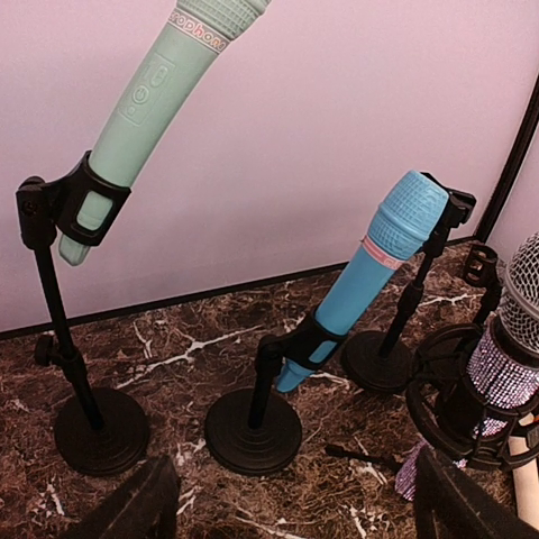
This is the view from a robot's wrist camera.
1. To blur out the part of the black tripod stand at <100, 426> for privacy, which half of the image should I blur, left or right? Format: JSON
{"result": "left"}
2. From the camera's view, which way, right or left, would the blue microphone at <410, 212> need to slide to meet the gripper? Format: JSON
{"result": "left"}
